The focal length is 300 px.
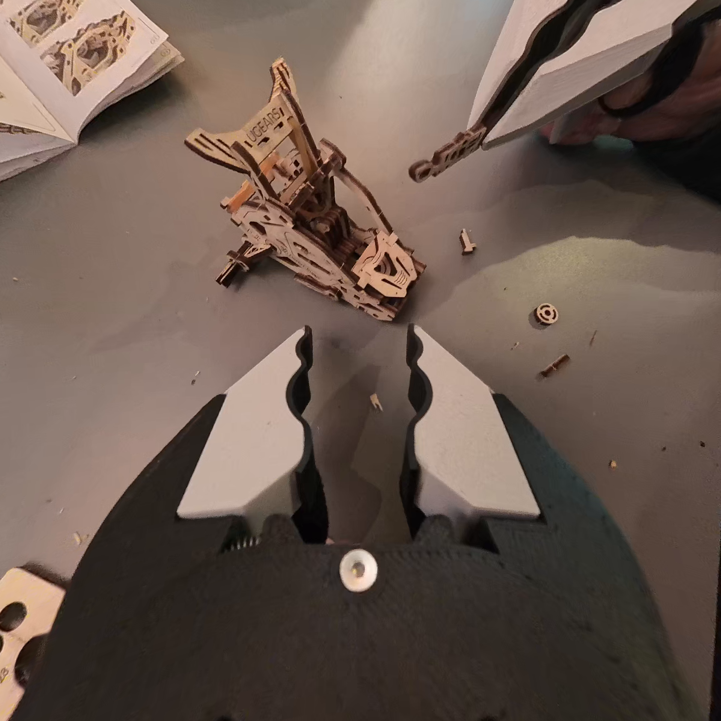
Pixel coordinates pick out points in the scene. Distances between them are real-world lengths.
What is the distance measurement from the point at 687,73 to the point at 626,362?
5.26 inches

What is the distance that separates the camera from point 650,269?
0.195m

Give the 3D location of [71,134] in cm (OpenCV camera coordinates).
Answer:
(-17.8, -13.9, 18.7)

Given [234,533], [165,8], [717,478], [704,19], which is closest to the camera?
[234,533]

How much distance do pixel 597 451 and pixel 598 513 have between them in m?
0.128

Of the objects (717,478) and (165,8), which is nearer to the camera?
(717,478)

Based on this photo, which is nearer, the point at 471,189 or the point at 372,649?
the point at 372,649

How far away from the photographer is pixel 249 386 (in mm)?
96

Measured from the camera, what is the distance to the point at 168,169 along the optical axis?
0.189 metres

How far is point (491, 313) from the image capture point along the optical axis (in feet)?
0.587

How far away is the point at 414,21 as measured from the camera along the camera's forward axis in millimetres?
245

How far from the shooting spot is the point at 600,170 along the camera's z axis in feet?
0.707

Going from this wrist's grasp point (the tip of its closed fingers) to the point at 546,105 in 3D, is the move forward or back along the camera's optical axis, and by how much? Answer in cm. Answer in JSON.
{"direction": "back", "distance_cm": 3.5}

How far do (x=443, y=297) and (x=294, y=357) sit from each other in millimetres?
108

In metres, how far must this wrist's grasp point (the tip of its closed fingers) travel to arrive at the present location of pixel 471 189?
0.134

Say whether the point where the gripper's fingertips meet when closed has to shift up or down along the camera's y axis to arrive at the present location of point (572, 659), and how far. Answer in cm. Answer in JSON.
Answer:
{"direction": "down", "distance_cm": 5.5}

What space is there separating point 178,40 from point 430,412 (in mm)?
319

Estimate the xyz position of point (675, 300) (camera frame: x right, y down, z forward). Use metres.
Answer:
(0.198, -0.038, 0.190)

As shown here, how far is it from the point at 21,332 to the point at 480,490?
22.4 centimetres

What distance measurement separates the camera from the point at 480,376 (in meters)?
0.168

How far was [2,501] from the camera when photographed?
0.135m

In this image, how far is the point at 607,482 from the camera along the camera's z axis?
15.7 centimetres

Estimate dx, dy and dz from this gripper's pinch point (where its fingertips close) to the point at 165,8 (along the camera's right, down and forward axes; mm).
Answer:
(-147, -250, 76)

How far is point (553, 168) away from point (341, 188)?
15.1cm

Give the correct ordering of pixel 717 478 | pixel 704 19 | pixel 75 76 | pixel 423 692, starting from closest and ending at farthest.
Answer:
pixel 423 692
pixel 704 19
pixel 717 478
pixel 75 76

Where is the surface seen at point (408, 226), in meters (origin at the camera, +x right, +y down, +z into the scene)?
(0.030, -0.085, 0.191)
